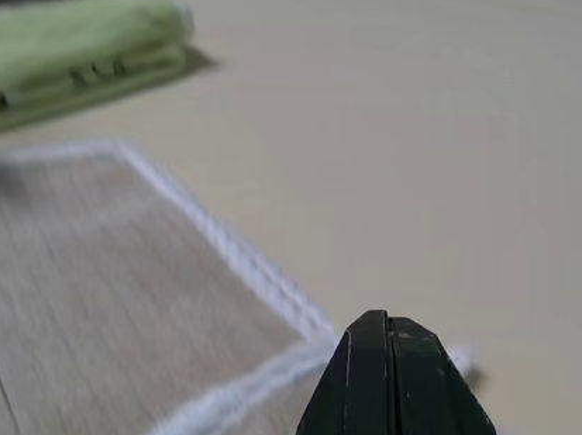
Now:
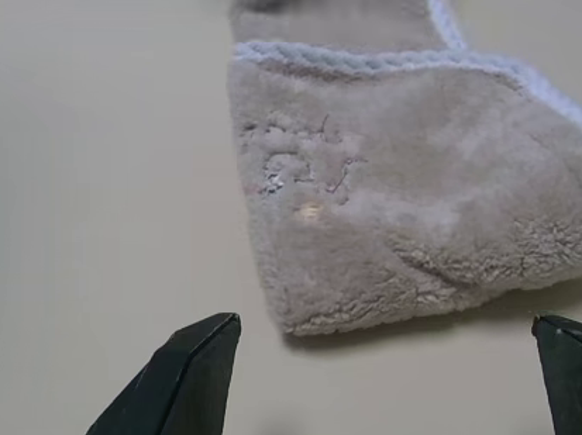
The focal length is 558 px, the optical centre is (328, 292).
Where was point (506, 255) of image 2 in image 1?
out of view
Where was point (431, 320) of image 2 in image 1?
out of view
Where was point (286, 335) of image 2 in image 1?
out of view
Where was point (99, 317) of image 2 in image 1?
out of view
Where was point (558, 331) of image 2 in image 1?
on the gripper
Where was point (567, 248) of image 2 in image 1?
out of view
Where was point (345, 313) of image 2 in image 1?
out of view
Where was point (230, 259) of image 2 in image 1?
out of view
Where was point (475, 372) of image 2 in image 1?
out of view
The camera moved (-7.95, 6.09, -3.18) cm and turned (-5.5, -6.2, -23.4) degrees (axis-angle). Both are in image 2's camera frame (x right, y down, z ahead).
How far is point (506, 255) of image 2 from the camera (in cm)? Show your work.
Same point in image 1: out of view, so can't triangulate
Depth by eye ≈ 18.6 cm
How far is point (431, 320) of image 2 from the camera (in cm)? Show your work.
Same point in image 1: out of view, so can't triangulate
Depth by eye ≈ 18.7 cm
